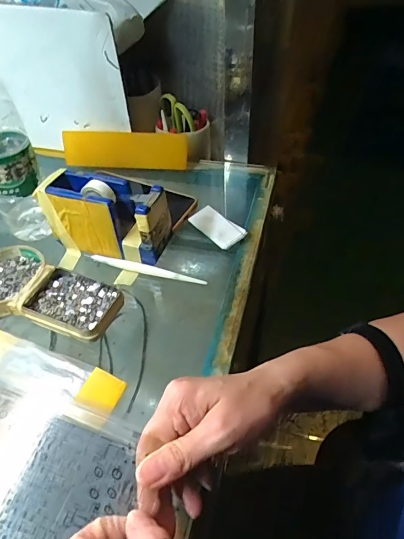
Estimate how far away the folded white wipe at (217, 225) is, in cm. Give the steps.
Endpoints: (198, 211), (237, 242)
Real span ≈ 6.0 cm
Span in pixels = sqrt((237 - 198)^2 + (242 - 211)^2) = 50 px
Focal length ≈ 380 px
Depth = focal length * real span / span in pixels = 380 * 6.0 / 50 = 45.6 cm
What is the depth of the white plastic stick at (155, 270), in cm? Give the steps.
Endpoints: (90, 257), (207, 284)
Real span ≈ 13.0 cm
Span in pixels = sqrt((207 - 90)^2 + (284 - 257)^2) = 120 px
Depth = focal length * real span / span in pixels = 380 * 13.0 / 120 = 41.2 cm
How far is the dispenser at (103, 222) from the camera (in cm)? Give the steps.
Endpoints: (34, 194), (171, 218)
Real span ≈ 15.1 cm
Span in pixels = sqrt((171 - 34)^2 + (218 - 194)^2) = 139 px
Depth = focal length * real span / span in pixels = 380 * 15.1 / 139 = 41.3 cm
